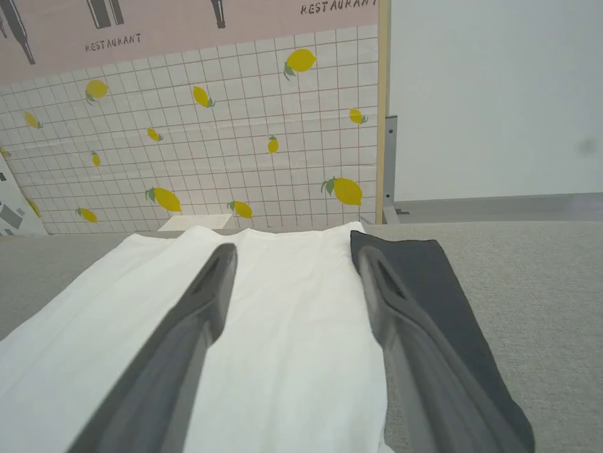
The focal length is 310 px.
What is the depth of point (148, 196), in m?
1.024
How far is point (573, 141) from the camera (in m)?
0.878
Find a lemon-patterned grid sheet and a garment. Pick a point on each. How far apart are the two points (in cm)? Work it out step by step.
Lemon-patterned grid sheet: at (226, 128), depth ≈ 86.3 cm
Garment: at (416, 257), depth ≈ 32.4 cm
Gap in the image plane ≈ 43.1 cm
Depth gap = 86.3 - 32.4 = 53.9 cm
Distance = sqrt(gap in the image plane^2 + depth gap^2) = sqrt(43.1^2 + 53.9^2) = 69.0 cm
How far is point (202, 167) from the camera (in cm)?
93.5
